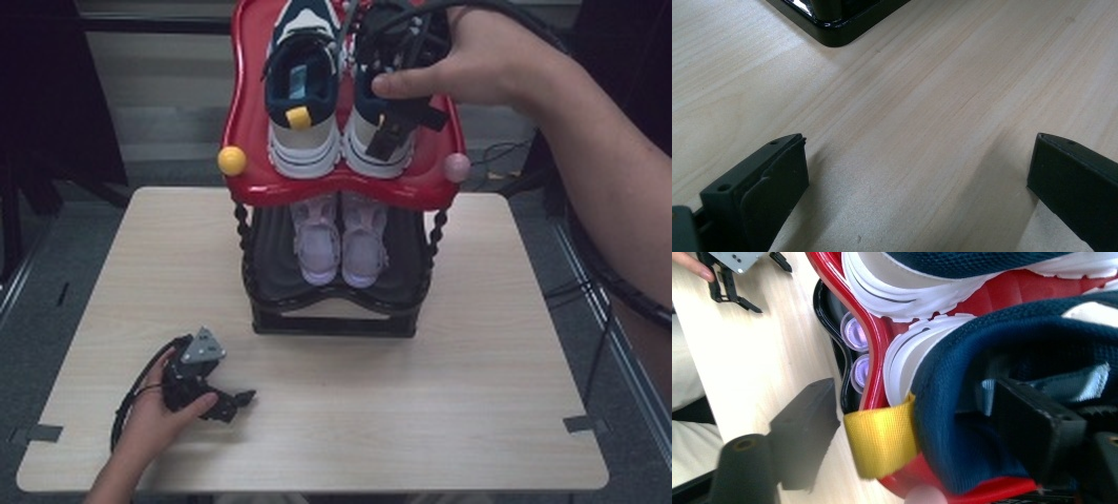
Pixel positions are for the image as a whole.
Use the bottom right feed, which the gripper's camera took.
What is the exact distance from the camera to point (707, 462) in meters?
0.487

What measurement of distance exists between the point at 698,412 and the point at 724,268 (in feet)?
1.290

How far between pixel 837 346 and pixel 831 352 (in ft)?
0.057

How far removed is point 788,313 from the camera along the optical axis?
43.7 cm

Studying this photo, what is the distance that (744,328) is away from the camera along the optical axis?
41.8 centimetres

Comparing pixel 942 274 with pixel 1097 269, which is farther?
pixel 1097 269

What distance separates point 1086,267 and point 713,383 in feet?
1.711

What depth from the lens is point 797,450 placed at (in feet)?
0.225

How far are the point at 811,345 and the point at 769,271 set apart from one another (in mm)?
156

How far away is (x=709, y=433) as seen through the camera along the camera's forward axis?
1.719ft

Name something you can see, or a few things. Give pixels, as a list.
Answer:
- navy heel collar [956,425]

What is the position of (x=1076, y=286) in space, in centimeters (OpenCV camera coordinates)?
(11.0, -5.5, 13.7)

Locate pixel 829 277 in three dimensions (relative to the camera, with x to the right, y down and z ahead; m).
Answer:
(-0.046, -0.070, 0.160)

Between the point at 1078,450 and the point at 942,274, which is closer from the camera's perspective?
the point at 1078,450

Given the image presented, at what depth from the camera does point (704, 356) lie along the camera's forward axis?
1.321 feet

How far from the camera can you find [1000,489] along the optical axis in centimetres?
17.1

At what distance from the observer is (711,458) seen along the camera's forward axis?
49.4 cm

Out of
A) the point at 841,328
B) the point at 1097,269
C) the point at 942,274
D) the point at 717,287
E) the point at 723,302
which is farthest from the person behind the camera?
the point at 723,302
